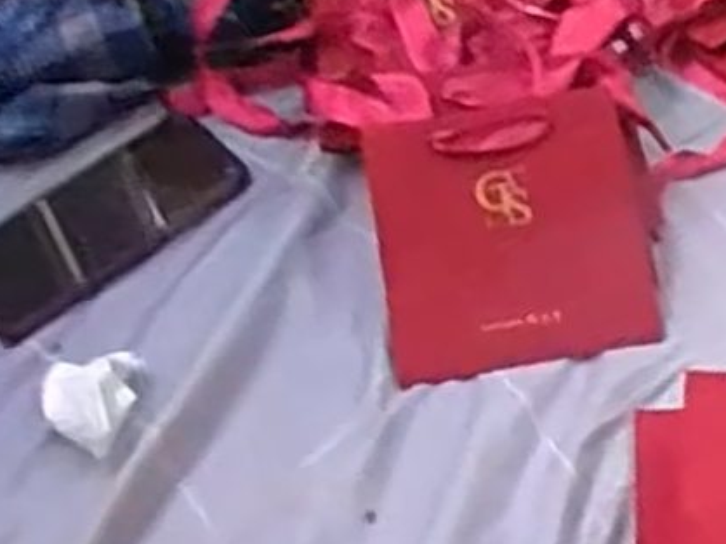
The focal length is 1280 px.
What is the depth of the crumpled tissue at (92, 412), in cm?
65.6
